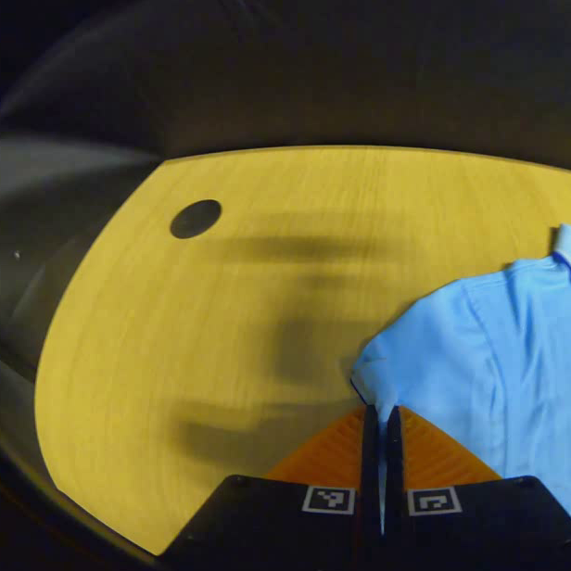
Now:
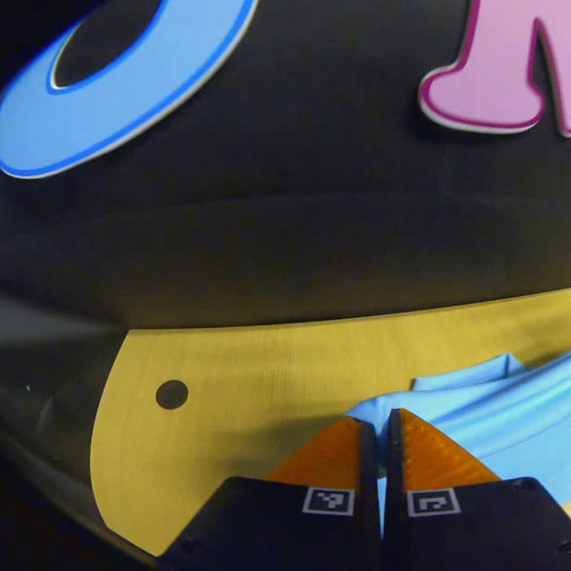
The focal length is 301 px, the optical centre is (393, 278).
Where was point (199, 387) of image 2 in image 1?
[233, 208]
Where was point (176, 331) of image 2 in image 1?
[220, 154]
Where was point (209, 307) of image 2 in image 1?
[283, 96]
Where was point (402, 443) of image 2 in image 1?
on the gripper
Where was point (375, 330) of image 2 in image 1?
[499, 168]
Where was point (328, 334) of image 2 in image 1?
[437, 161]
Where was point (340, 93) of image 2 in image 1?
out of view
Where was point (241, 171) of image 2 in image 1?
out of view
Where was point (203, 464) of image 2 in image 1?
[197, 325]
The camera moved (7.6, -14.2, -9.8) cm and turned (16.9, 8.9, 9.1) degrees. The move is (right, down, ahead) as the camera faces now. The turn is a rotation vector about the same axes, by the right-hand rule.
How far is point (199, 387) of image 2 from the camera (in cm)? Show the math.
In image 1: (233, 208)
Lens distortion: too large to triangulate
Depth by eye ~ 31.2 cm
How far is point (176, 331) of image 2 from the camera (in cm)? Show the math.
In image 1: (220, 154)
Lens distortion: too large to triangulate
Depth by eye ~ 38.1 cm
